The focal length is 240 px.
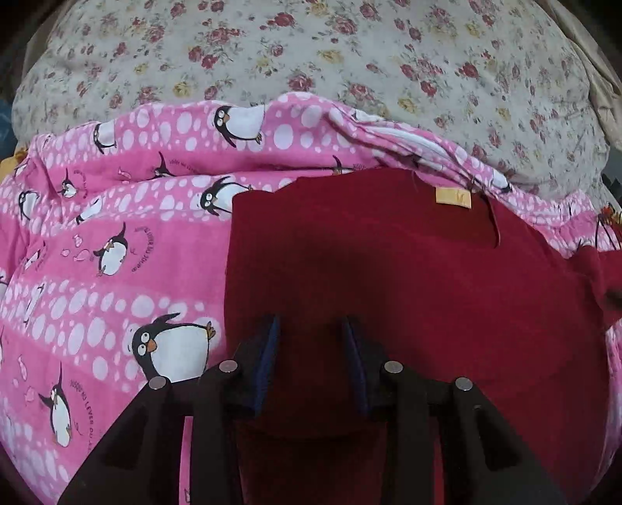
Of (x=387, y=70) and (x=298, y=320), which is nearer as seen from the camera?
(x=298, y=320)

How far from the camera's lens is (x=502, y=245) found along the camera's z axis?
0.592 ft

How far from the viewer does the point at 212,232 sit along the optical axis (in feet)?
0.56

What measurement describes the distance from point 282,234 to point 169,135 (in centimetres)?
17.1

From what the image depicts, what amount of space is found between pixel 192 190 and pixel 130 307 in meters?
0.12

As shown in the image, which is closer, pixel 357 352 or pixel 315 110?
pixel 357 352

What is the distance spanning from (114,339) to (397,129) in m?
0.28

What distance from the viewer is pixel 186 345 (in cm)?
11.0

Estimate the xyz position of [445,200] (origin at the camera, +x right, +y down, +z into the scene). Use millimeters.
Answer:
(137, -61, 211)

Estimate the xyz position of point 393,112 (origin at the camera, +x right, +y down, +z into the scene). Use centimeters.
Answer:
(8.6, -15.4, 20.4)

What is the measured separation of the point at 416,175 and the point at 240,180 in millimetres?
173

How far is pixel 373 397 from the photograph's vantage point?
0.07 metres

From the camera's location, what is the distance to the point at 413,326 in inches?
4.96

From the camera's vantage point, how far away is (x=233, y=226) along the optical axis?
0.16 meters

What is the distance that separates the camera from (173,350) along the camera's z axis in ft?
0.35

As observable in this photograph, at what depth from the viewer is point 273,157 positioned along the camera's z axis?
0.20 m

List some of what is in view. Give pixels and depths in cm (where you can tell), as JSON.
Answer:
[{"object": "beige curtain", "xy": [599, 78]}, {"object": "cream floral sheet", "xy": [350, 58], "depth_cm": 19.3}, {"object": "small dark red shirt", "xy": [389, 272], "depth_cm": 14.5}, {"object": "yellow neck label", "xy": [453, 195], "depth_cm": 21.1}, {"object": "pink penguin blanket", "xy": [97, 253]}]

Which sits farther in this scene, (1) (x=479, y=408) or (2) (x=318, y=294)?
(2) (x=318, y=294)
